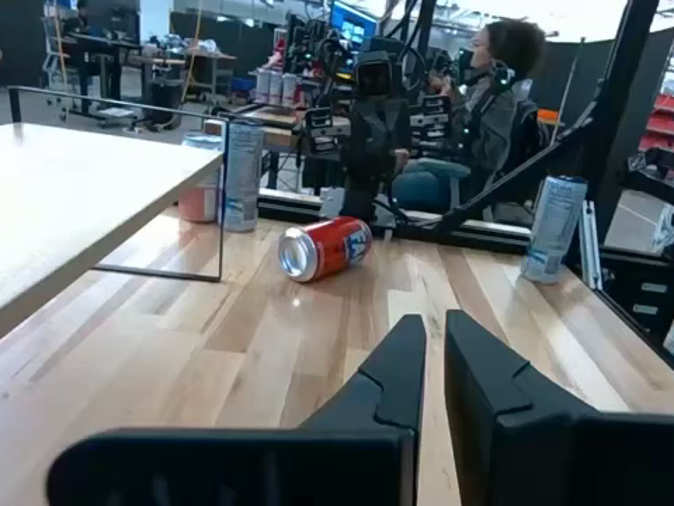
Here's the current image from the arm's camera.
Q: the depth at pixel (16, 42)?
A: roughly 189.0 inches
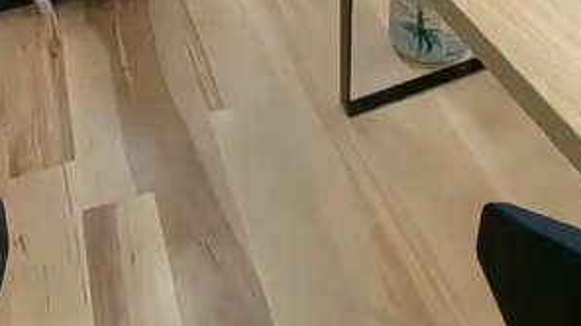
Q: the depth at pixel (491, 313)?
A: roughly 12.6 inches
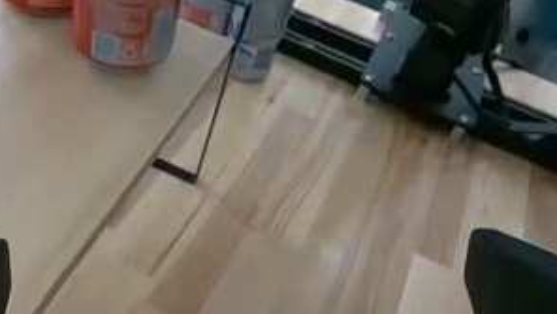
Q: the depth at pixel (318, 211)?
A: roughly 21.9 inches
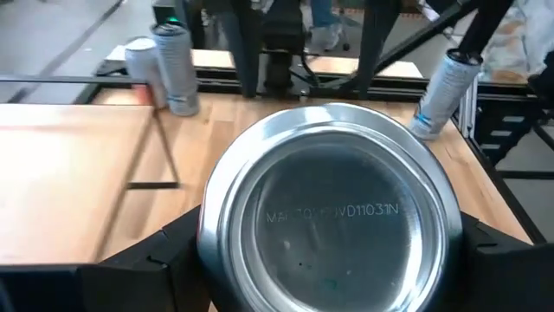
Q: the depth at pixel (70, 190)?
A: roughly 9.2 inches
